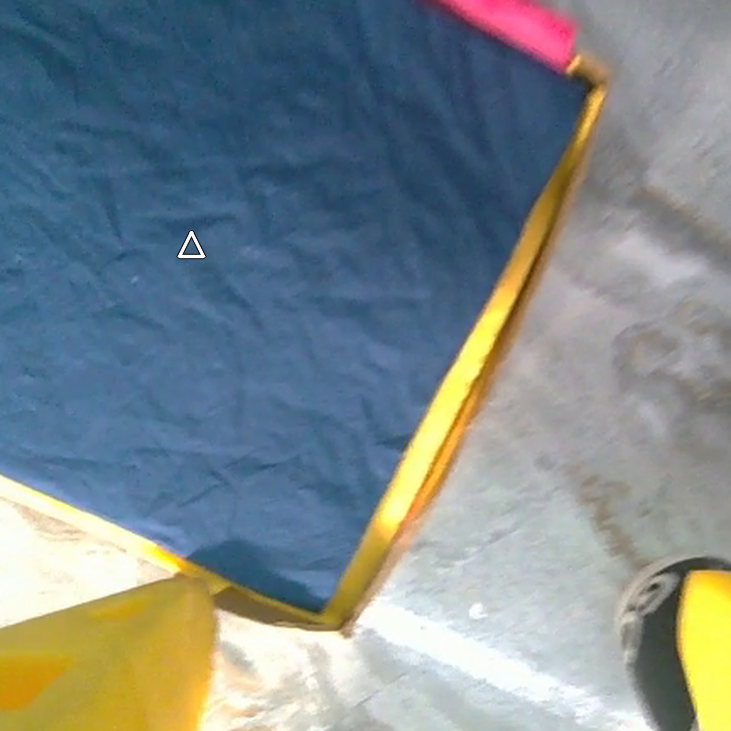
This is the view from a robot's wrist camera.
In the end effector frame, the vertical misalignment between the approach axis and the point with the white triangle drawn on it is 1.6 cm up.
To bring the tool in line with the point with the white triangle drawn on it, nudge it left.
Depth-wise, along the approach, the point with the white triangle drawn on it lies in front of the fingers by 13.2 cm.
